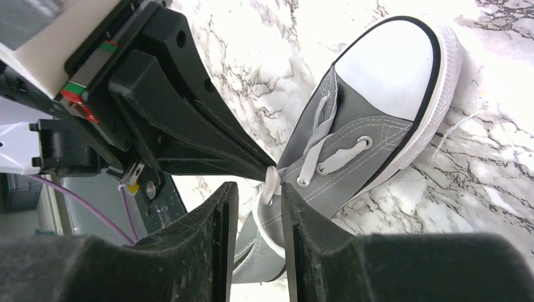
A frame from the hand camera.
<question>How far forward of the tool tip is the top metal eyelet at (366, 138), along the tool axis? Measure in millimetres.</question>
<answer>33 mm</answer>
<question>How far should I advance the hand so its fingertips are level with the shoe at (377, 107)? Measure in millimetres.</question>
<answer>46 mm</answer>
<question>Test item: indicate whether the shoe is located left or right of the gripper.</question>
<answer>right</answer>
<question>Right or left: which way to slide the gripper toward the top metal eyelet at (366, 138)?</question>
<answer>right</answer>
